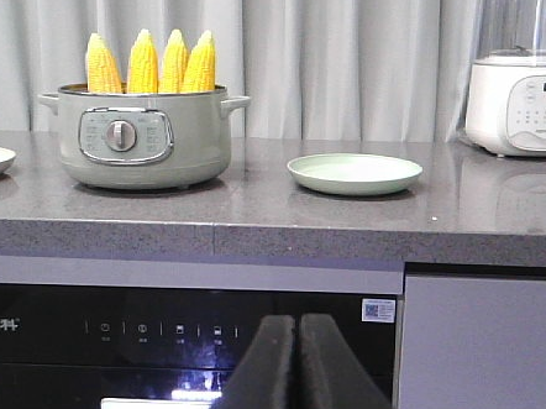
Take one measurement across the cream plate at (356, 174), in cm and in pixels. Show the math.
Physical span: about 17.7 cm
Opposite edges: (292, 174), (419, 174)
Apparent span = 419 - 292 = 127 px
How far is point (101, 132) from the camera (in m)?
0.792
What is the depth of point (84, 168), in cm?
82.1
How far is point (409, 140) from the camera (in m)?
1.316
